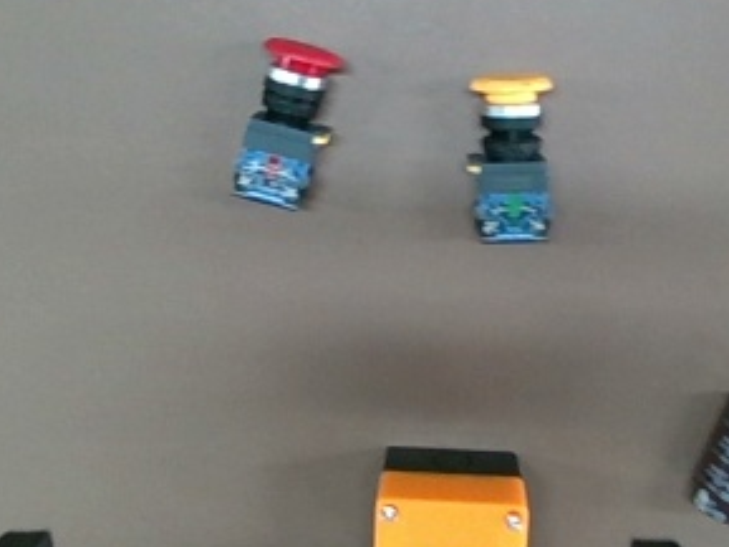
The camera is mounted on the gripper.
Prompt: From this vantage point, how far off is pixel (150, 318)? (in millimetres) Return JSON.
Response: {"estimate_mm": 524}

Prompt: Need to know the nearer one: pixel (107, 512) or pixel (288, 114). Return JSON.
Response: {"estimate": "pixel (288, 114)"}

Prompt: What's the distance to pixel (283, 59) from the camera position? (in millimetres) Return JSON.
Response: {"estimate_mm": 461}

Prompt: distance camera pixel (657, 407)
(in millimetres) Return JSON.
Response: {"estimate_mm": 512}

Prompt: Checking: how far is pixel (64, 296) from my camera right now? (in millimetres) Return JSON.
Response: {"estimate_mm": 525}

